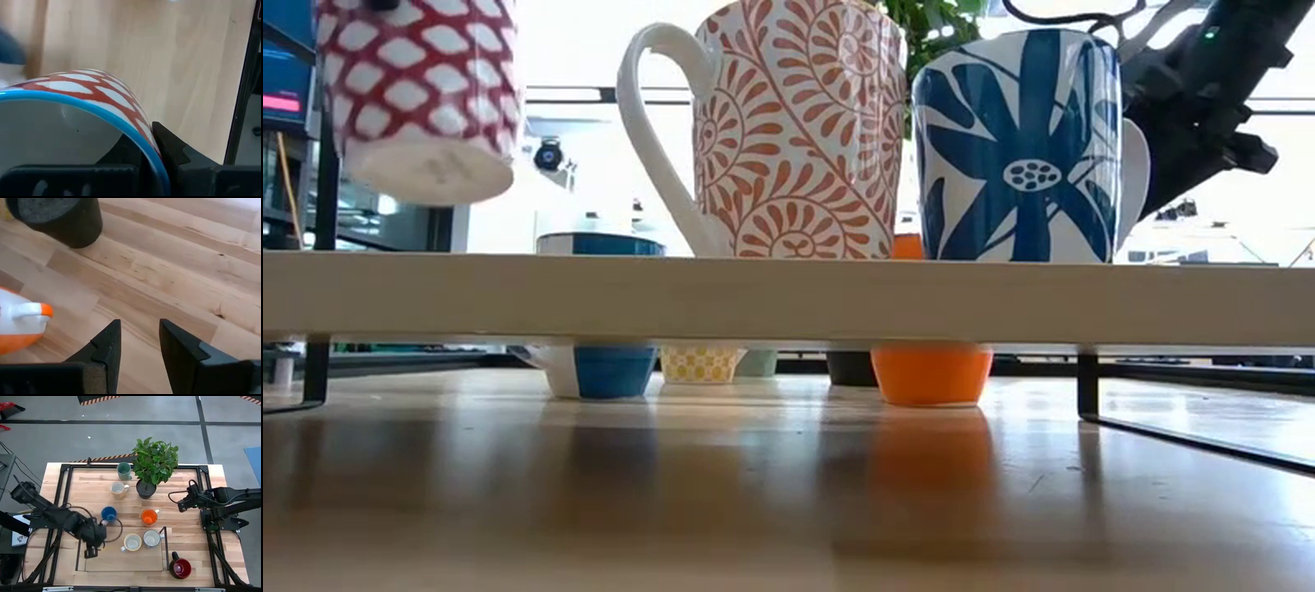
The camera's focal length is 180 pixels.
Which way must you shift to be aligned with the pot at (57, 219): left or right?
=> Left
How far into the scene is the pot at (57, 219), counting from the camera, in centimetres?
=> 21 centimeters
wrist camera: gripper needs up or down to point at the pot at (57, 219)?
=> Up
